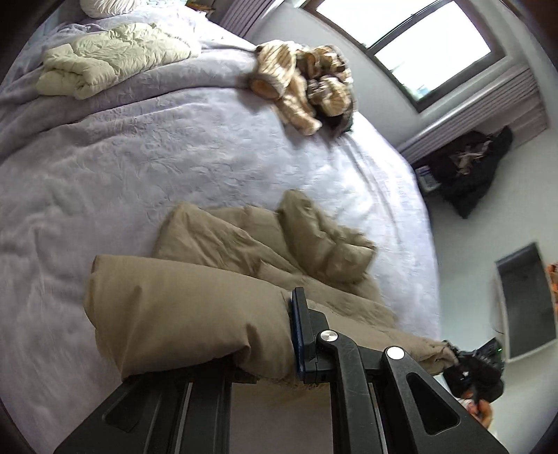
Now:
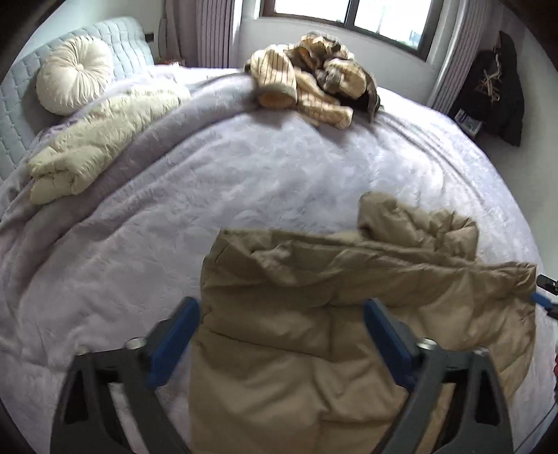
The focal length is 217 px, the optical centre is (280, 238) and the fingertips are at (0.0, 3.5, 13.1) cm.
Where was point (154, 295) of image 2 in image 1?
[111, 205]
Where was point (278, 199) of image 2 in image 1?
[227, 167]
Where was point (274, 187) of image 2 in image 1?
[228, 158]
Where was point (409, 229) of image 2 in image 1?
[312, 225]
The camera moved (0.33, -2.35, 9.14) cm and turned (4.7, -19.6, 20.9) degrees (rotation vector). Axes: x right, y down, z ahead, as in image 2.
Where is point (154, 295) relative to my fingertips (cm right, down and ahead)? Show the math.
Same point in image 1: (111, 205)
Lens distortion: too large to triangulate
Depth ≈ 24.0 cm
Right of the camera ≈ -16.3 cm
Down from the camera ≈ 7.4 cm
From the fingertips = (right, down, depth) - fingertips = (-16.3, 7.4, 24.0) - (0.0, 3.5, 13.1) = (-16.3, 3.9, 10.9) cm
If I closed now, would that point be between the fingertips? no
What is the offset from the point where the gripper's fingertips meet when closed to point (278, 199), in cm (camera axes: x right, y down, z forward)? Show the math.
Same point in image 1: (227, 167)
Lens distortion: small
With the camera's turn undone = (227, 167) rotated by (-4.7, 19.6, -20.9) degrees = (284, 197)
Disparity in x = 284 - 278 = 6 px, too small to triangulate
Depth ≈ 34.6 cm
Right of the camera = (x - centre x) · depth / focal length = (278 - 280) · 34.6 / 217 = -0.3 cm
Down from the camera = (y - centre y) · depth / focal length = (199 - 238) · 34.6 / 217 = -6.2 cm
From the fingertips = (right, down, depth) - fingertips = (-0.3, -6.2, 34.6) - (0.0, 3.5, 13.1) = (-0.3, -9.7, 21.5) cm
If I closed now, would that point be between the fingertips? no
